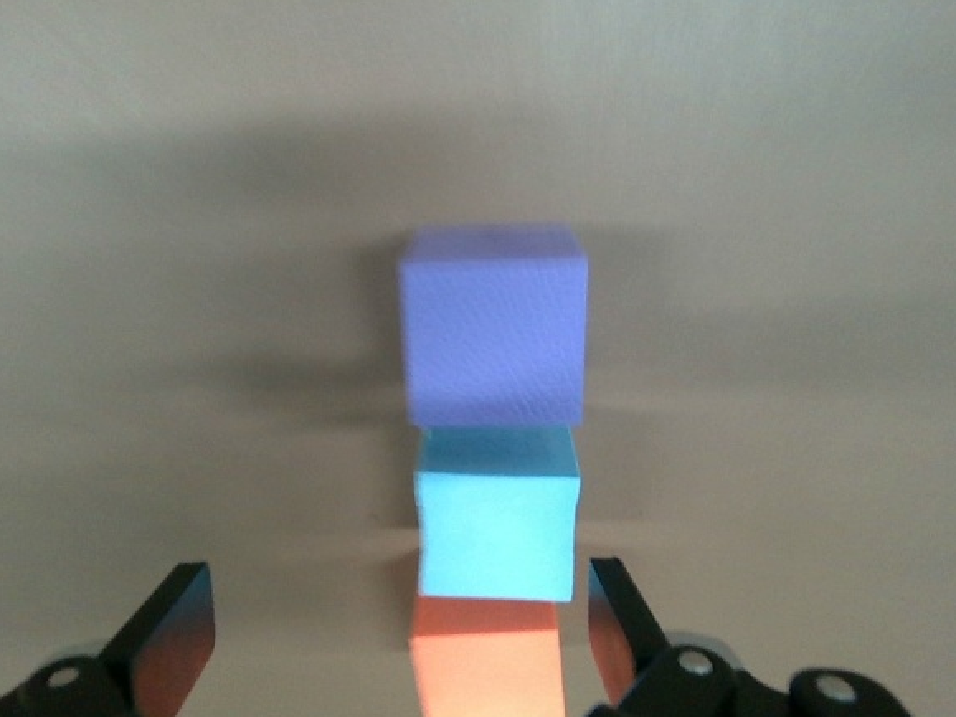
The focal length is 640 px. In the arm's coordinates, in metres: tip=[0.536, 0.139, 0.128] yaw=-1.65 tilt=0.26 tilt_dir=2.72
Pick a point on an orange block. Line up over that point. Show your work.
Orange block: pixel (484, 656)
Spot straight below the gripper: (430, 421)
Gap right in the image ≈ 0.021 m
Gap up in the image ≈ -0.117 m
Image right, in the arm's axes = (cos(yaw), sin(yaw)) = (cos(-1.65), sin(-1.65)) = (-0.079, -0.997)
Image up, in the arm's axes = (-sin(yaw), cos(yaw)) = (0.997, -0.079)
Move = gap right × image right + gap up × image up = 0.021 × (-0.079, -0.997) + (-0.117) × (0.997, -0.079) = (-0.118, -0.012) m
Target = tip + move = (0.536, 0.139) + (-0.118, -0.012) = (0.418, 0.127) m
Distance to move = √((-0.118)² + (-0.012)²) = 0.119 m
Lined up before moving (within 0.02 m)? 0.119 ≥ 0.02, so no
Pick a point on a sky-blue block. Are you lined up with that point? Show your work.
Sky-blue block: pixel (496, 488)
Spot straight below the gripper: (430, 421)
Gap right in the image ≈ 0.024 m
Gap up in the image ≈ -0.016 m
Image right, in the arm's axes = (cos(yaw), sin(yaw)) = (cos(-1.65), sin(-1.65)) = (-0.079, -0.997)
Image up, in the arm's axes = (-sin(yaw), cos(yaw)) = (0.997, -0.079)
Move = gap right × image right + gap up × image up = 0.024 × (-0.079, -0.997) + (-0.016) × (0.997, -0.079) = (-0.018, -0.023) m
Target = tip + move = (0.536, 0.139) + (-0.018, -0.023) = (0.518, 0.116) m
Distance to move = √((-0.018)² + (-0.023)²) = 0.029 m
Lined up (within 0.02 m)? 0.029 ≥ 0.02, so no
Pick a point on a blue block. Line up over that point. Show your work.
Blue block: pixel (492, 293)
Spot straight below the gripper: (430, 421)
Gap right in the image ≈ 0.022 m
Gap up in the image ≈ 0.051 m
Image right, in the arm's axes = (cos(yaw), sin(yaw)) = (cos(-1.65), sin(-1.65)) = (-0.079, -0.997)
Image up, in the arm's axes = (-sin(yaw), cos(yaw)) = (0.997, -0.079)
Move = gap right × image right + gap up × image up = 0.022 × (-0.079, -0.997) + 0.051 × (0.997, -0.079) = (0.049, -0.026) m
Target = tip + move = (0.536, 0.139) + (0.049, -0.026) = (0.585, 0.113) m
Distance to move = √(0.049² + (-0.026)²) = 0.055 m
Lined up before moving (within 0.02 m)? 0.055 ≥ 0.02, so no
